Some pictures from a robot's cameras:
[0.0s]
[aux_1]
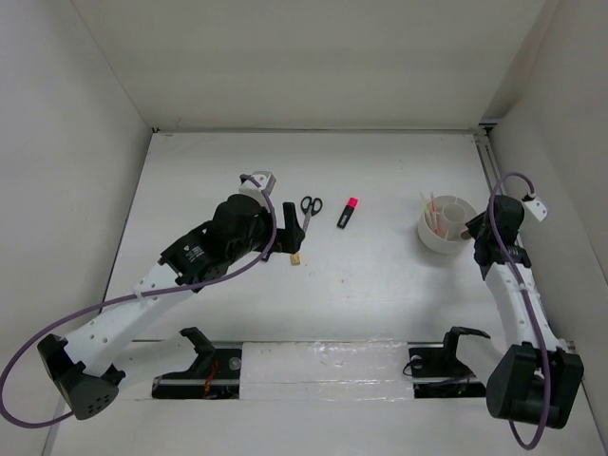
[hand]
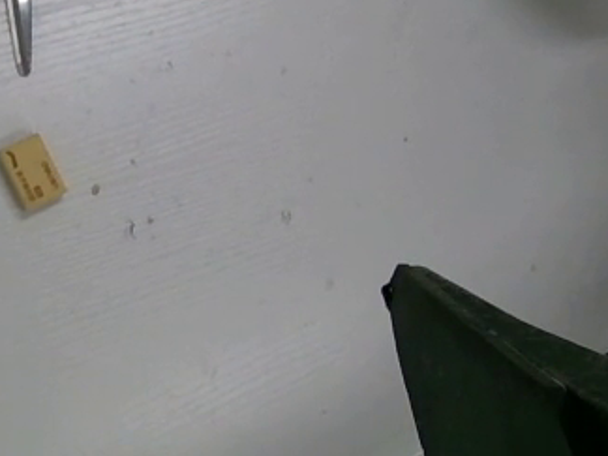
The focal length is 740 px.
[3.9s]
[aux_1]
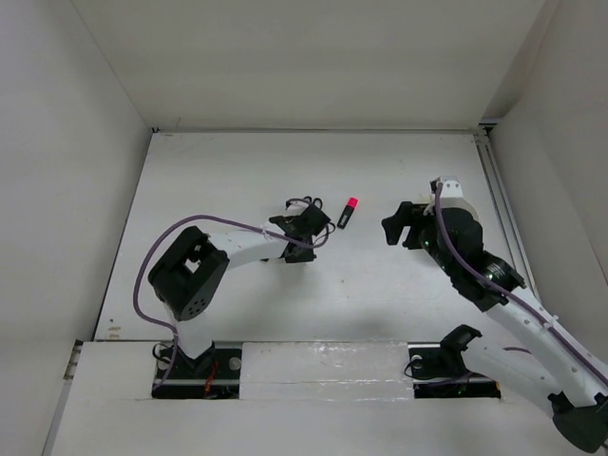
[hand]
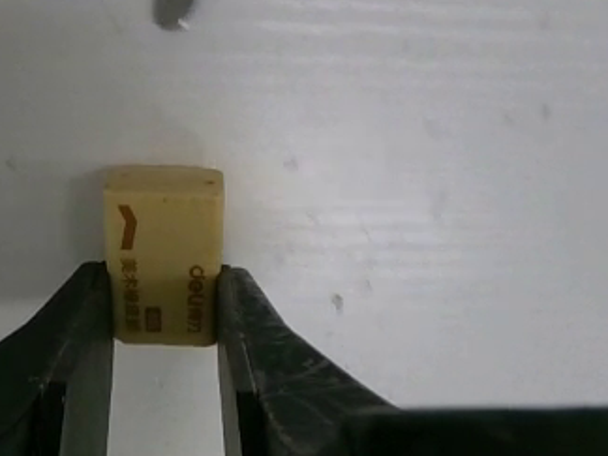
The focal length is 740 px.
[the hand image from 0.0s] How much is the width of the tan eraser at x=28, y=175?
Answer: 24mm
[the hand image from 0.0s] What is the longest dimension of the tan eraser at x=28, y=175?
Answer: 36mm
